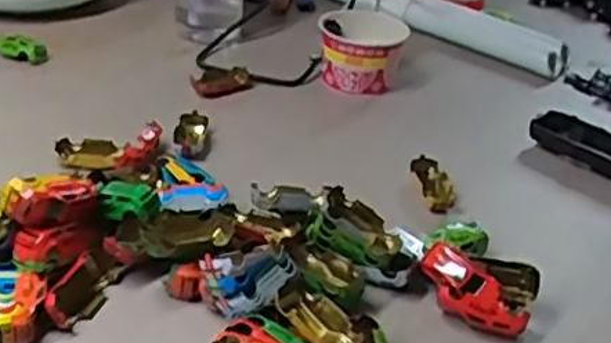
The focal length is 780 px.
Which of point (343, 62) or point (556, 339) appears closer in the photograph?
point (556, 339)

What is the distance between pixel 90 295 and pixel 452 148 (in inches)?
13.30

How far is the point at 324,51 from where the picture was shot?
32.36 inches

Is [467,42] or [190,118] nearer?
[190,118]

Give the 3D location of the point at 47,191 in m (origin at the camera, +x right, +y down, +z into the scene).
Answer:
(-0.172, 0.013, 0.522)

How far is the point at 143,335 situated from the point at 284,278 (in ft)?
0.33

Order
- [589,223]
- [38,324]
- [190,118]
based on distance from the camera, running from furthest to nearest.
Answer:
[190,118], [589,223], [38,324]

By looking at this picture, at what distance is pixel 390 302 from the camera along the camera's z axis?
1.816 feet

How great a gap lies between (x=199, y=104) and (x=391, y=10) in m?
0.32

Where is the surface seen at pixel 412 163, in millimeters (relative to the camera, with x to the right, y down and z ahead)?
(94, -7, 681)

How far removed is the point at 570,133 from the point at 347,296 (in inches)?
11.30

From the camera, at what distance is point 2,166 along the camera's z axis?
0.64 meters

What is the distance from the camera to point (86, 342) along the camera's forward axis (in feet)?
1.65

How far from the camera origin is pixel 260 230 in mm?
594

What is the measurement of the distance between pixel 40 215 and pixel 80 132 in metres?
0.19

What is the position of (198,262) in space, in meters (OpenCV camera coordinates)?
(-0.072, 0.061, 0.524)

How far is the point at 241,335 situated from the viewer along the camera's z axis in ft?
1.59

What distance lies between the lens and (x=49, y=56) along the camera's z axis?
83.7 cm

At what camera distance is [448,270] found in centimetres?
52.9

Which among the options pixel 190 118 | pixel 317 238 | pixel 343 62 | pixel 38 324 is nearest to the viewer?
pixel 38 324

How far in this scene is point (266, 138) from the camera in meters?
0.74

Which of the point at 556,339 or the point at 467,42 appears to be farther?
the point at 467,42

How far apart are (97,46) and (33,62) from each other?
0.07 metres
